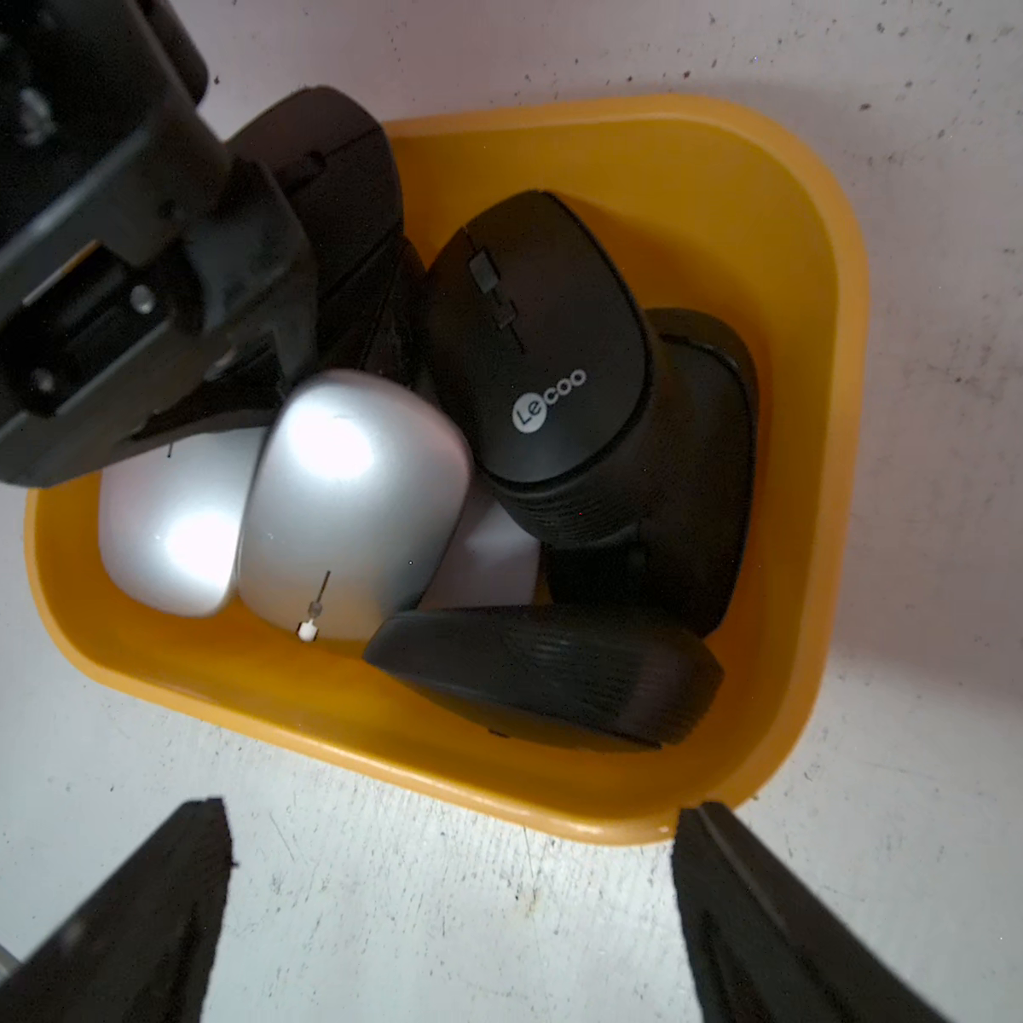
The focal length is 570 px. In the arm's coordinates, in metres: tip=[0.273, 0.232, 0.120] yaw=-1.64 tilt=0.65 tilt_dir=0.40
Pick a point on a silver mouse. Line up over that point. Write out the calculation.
Silver mouse: pixel (362, 477)
Going straight down, the gripper lands at: (538, 744)
Error right in the picture ~ -0.047 m
Error up in the picture ~ 0.066 m
Picture right, in the arm's axes = (cos(yaw), sin(yaw)) = (cos(-1.64), sin(-1.64)) = (-0.069, -0.998)
Picture up, in the arm's axes = (-sin(yaw), cos(yaw)) = (0.998, -0.069)
Move = error right * picture right + error up * picture up = -0.047 * (-0.069, -0.998) + 0.066 * (0.998, -0.069) = (0.069, 0.042) m
New position = tip + move = (0.273, 0.232) + (0.069, 0.042) = (0.342, 0.274) m
Length of the move = sqrt(0.069**2 + 0.042**2) = 0.081 m
Lined up before the move (within 0.02 m)? 0.081 >= 0.02, so no
